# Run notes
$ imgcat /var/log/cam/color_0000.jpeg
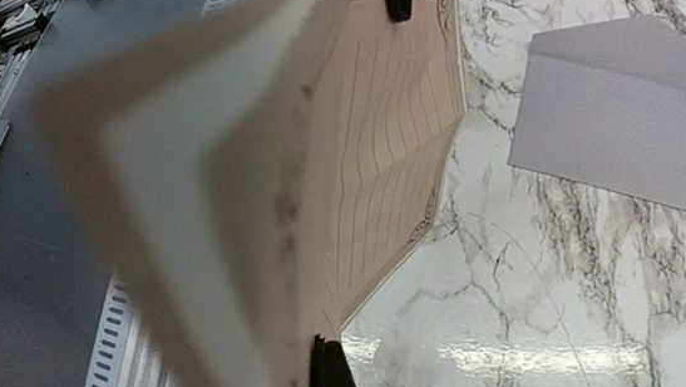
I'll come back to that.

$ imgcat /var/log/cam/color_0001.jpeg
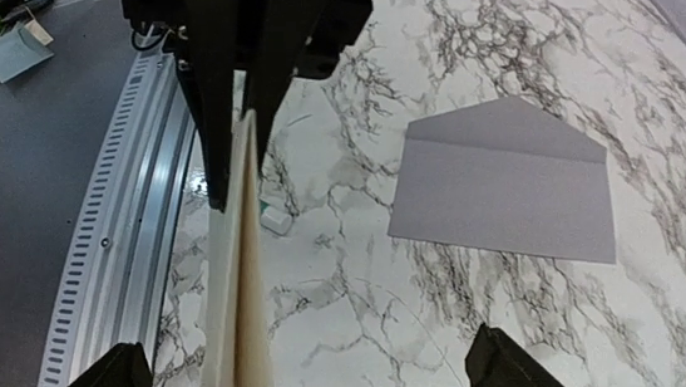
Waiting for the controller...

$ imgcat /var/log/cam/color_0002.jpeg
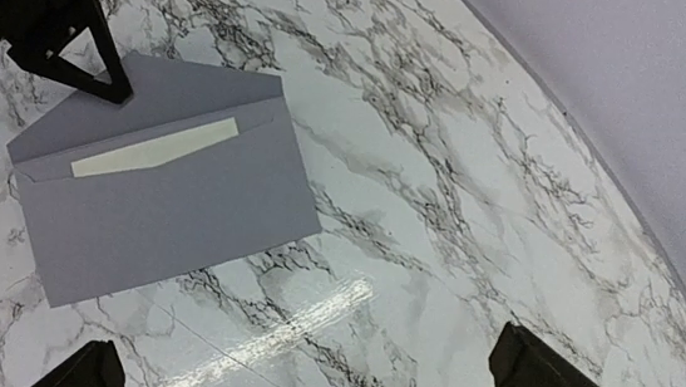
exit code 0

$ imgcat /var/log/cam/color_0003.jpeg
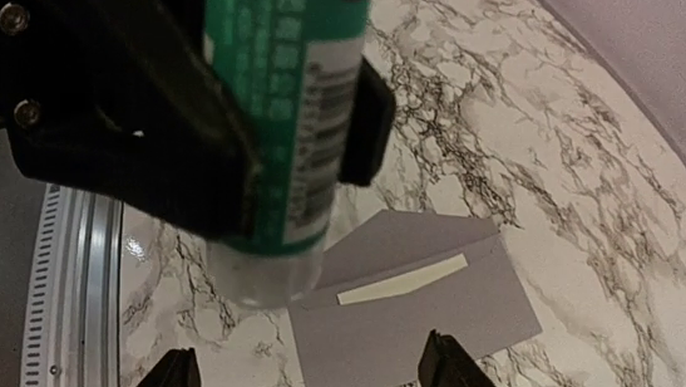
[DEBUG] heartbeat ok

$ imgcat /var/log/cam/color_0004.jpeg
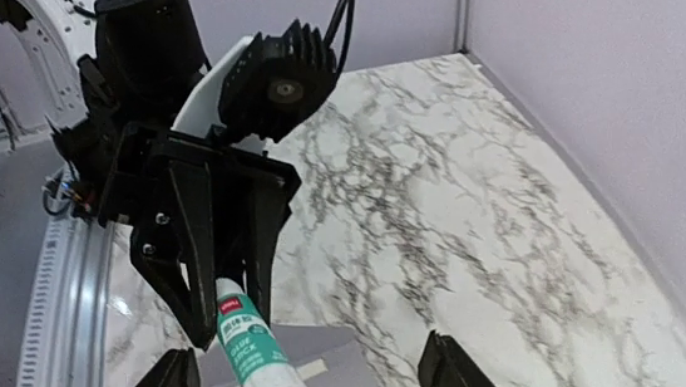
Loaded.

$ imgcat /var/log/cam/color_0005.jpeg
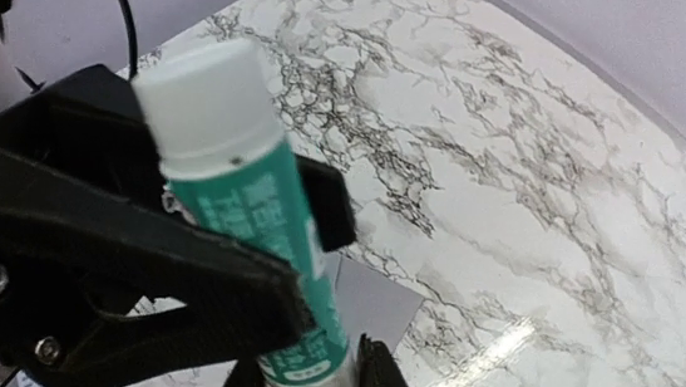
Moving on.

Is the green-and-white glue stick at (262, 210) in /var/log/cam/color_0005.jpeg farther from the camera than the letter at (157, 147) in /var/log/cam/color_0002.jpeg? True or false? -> False.
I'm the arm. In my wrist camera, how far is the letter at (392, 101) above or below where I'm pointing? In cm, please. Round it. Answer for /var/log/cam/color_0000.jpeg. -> up: 3
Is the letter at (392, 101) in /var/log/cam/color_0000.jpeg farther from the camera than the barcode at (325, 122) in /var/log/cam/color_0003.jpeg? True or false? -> True.
